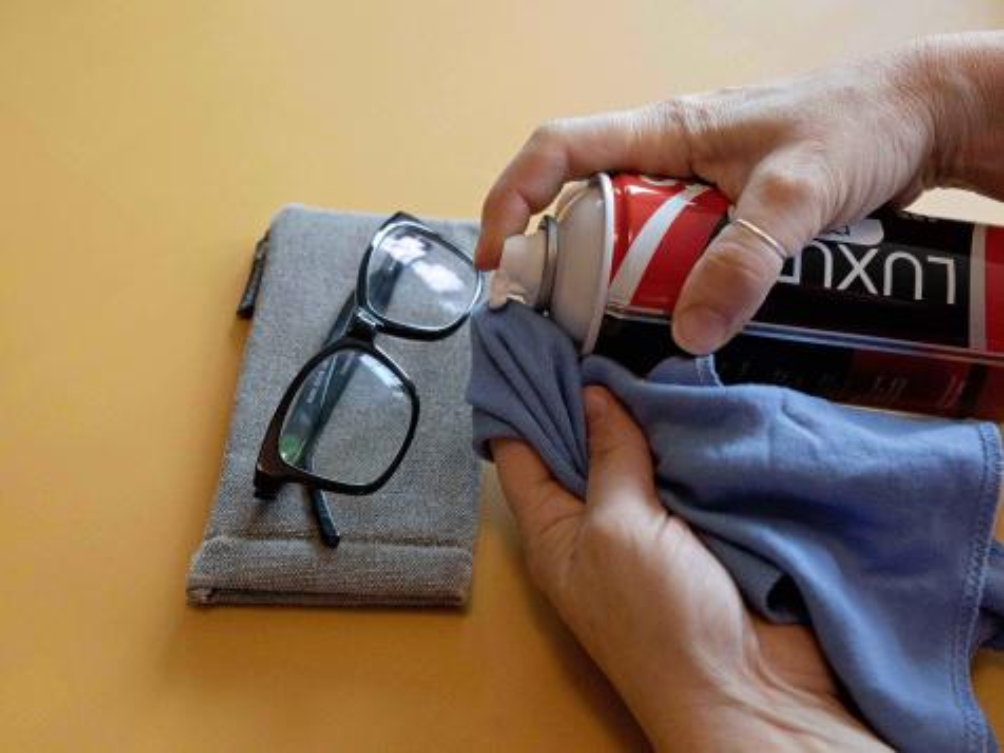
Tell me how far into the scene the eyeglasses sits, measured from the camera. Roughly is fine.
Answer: about 53 centimetres
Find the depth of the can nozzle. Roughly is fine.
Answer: about 47 centimetres
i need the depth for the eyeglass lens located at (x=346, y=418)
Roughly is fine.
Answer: about 52 centimetres
